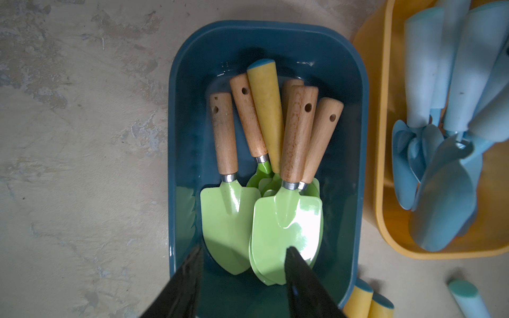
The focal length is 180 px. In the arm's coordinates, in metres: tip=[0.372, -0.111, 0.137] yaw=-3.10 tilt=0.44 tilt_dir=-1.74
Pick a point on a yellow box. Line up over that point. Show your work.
Yellow box: pixel (379, 44)
Going straight down, the gripper lands at: (238, 198)
Error right in the image ≈ 0.122 m
Error up in the image ≈ 0.136 m
Image right, in the arm's axes = (cos(yaw), sin(yaw)) = (cos(-3.10), sin(-3.10)) = (-0.999, -0.042)
Image up, in the arm's axes = (-sin(yaw), cos(yaw)) = (0.042, -0.999)
Move = error right × image right + error up × image up = 0.122 × (-0.999, -0.042) + 0.136 × (0.042, -0.999) = (-0.116, -0.141) m
New position = tip + move = (0.372, -0.111) + (-0.116, -0.141) = (0.256, -0.252) m
Length of the move = √((-0.116)² + (-0.141)²) = 0.183 m
Lined up before moving (within 0.02 m)? 0.183 ≥ 0.02, so no
